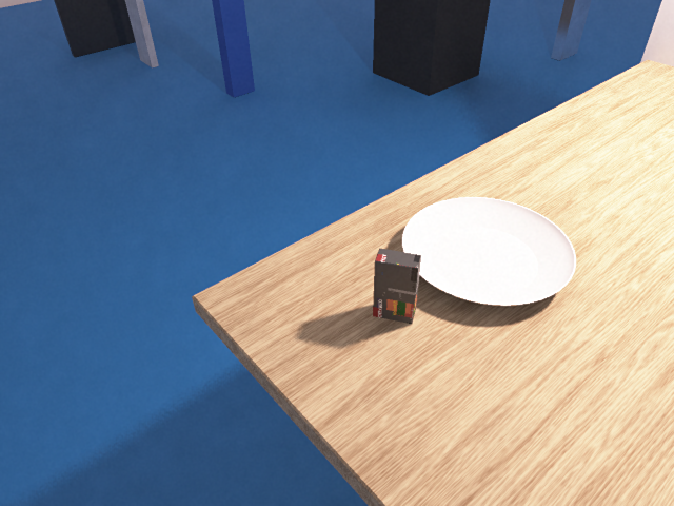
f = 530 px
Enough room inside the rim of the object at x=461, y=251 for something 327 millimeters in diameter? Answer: Nope
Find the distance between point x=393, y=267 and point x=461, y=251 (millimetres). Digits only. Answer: 172
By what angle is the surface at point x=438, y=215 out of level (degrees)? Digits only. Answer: 32
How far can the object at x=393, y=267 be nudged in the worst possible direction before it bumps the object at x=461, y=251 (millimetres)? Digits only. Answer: 25
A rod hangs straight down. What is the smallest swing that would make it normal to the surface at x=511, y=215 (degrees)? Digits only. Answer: 31
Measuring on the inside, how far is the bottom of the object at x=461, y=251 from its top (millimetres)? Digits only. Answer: 23
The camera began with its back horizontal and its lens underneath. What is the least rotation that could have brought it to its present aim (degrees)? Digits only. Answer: 50
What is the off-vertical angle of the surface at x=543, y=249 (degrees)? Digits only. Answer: 63
